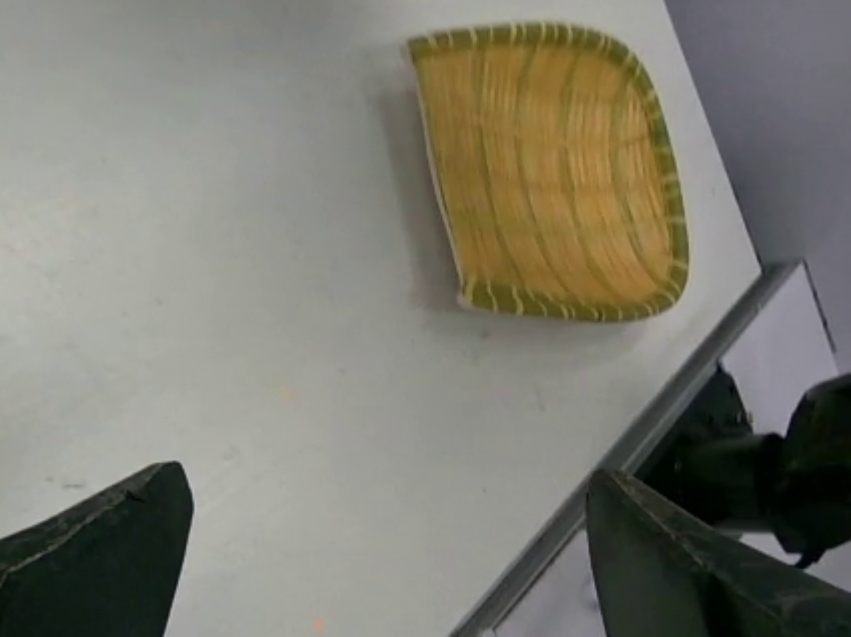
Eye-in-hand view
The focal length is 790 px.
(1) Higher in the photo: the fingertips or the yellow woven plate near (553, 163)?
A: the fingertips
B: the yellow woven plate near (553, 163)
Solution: B
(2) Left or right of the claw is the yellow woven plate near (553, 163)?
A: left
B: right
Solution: B
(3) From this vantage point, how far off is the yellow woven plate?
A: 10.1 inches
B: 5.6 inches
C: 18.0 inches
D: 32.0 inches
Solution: C
